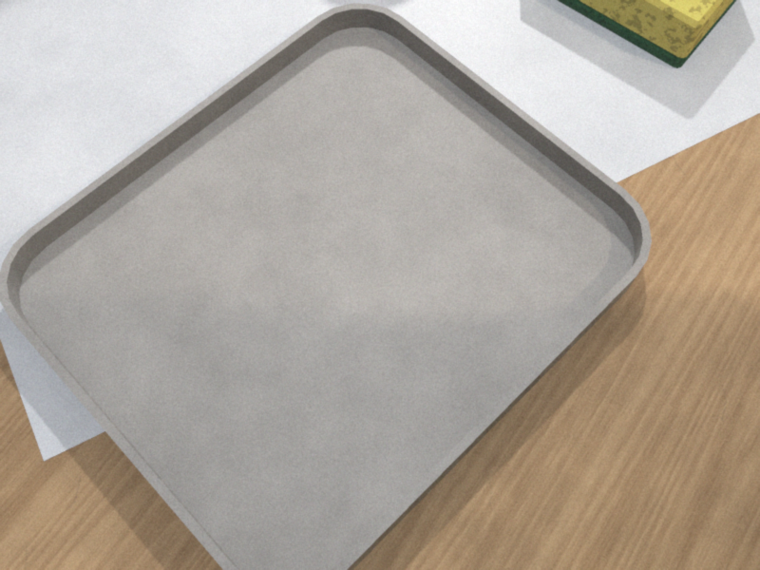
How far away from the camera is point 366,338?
0.316m

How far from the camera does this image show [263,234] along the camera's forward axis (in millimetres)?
335

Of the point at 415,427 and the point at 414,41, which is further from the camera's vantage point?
the point at 414,41

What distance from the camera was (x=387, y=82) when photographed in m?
0.367

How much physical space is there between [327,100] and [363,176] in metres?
0.043

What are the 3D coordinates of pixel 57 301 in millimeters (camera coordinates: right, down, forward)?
(-127, 7, 324)

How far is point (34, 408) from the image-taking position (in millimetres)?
309

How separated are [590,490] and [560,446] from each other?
0.018 m

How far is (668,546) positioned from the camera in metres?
0.286

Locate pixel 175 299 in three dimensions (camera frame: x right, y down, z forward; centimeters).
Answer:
(-8.1, 0.6, 32.3)

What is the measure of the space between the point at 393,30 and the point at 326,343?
0.153 m

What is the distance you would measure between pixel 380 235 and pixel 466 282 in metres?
0.040

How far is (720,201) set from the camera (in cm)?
34.4

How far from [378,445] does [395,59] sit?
0.581 ft

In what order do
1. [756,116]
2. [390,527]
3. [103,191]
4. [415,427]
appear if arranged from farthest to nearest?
1. [756,116]
2. [103,191]
3. [415,427]
4. [390,527]

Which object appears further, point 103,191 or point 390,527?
point 103,191

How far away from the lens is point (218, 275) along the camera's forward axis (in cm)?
32.8

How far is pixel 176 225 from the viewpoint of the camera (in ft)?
1.107

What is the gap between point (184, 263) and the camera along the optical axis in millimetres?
330

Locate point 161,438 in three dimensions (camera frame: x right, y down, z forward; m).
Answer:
(-0.080, 0.056, 0.300)

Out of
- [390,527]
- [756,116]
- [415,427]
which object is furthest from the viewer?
[756,116]

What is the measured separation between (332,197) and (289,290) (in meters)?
0.046
